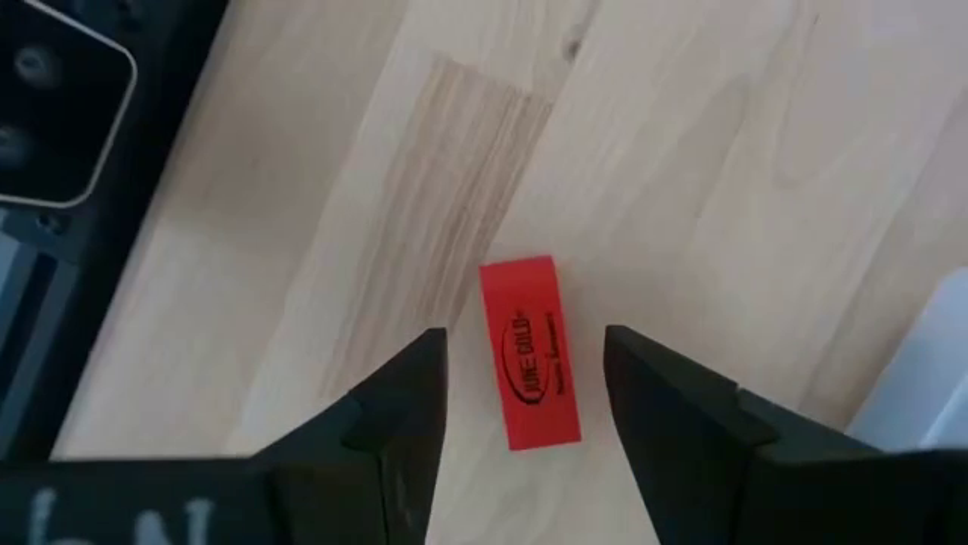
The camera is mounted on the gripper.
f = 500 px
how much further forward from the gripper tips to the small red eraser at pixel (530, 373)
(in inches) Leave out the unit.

0.7

